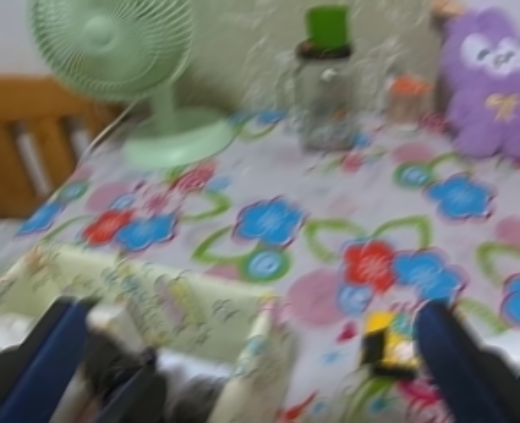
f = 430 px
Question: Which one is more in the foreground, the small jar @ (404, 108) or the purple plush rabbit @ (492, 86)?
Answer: purple plush rabbit

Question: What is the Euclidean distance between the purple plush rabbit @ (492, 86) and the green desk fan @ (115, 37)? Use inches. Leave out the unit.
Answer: 18.2

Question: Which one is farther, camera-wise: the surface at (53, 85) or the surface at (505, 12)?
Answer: surface at (53, 85)

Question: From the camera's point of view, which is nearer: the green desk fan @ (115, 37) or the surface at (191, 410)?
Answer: surface at (191, 410)

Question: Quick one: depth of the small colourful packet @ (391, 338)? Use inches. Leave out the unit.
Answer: 11.1

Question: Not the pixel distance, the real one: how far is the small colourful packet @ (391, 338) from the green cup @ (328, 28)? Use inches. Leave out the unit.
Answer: 14.1

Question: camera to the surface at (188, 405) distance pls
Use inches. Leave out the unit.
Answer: 8.6

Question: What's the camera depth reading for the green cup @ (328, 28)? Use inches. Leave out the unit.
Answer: 18.4

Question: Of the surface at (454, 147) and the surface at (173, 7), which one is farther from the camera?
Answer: surface at (454, 147)

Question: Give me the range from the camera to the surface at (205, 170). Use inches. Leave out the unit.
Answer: 21.7

